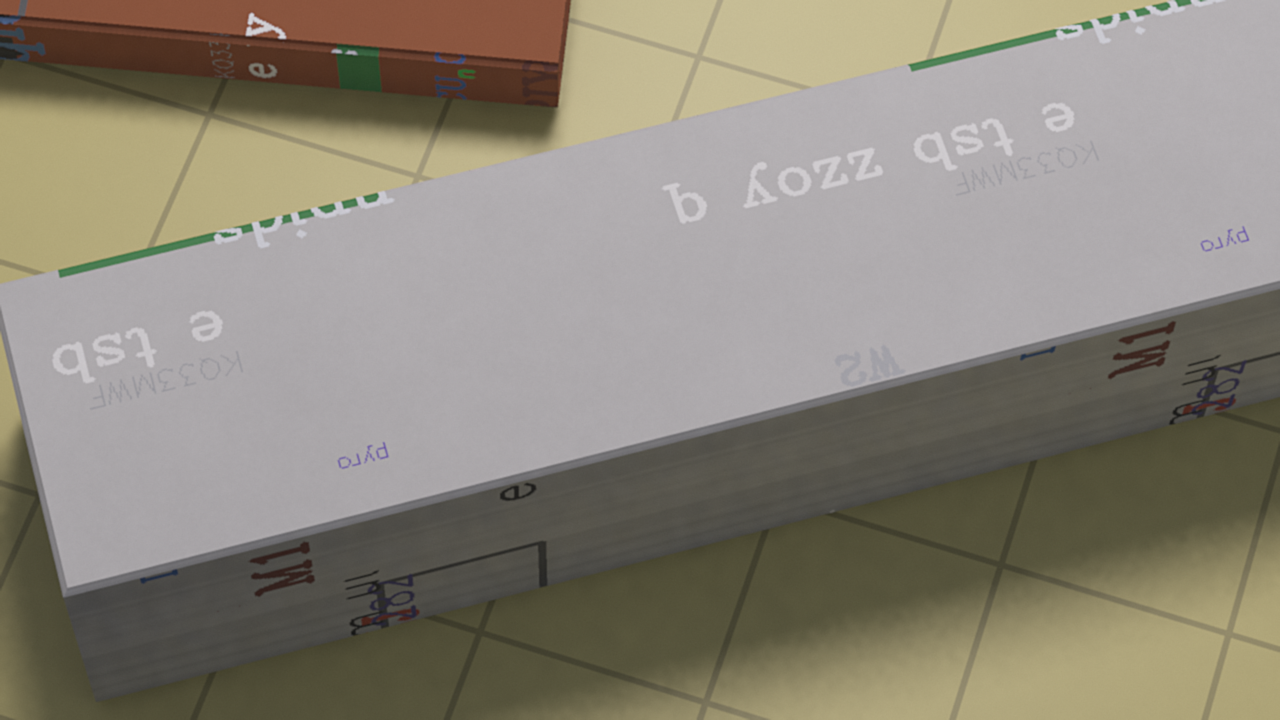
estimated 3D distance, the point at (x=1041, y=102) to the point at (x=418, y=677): 12 cm.
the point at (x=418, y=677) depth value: 51 cm.
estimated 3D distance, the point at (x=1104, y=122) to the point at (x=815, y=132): 4 cm.
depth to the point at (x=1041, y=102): 51 cm.
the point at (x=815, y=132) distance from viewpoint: 51 cm.
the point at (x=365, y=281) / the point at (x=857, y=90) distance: 7 cm.
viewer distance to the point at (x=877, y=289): 50 cm.
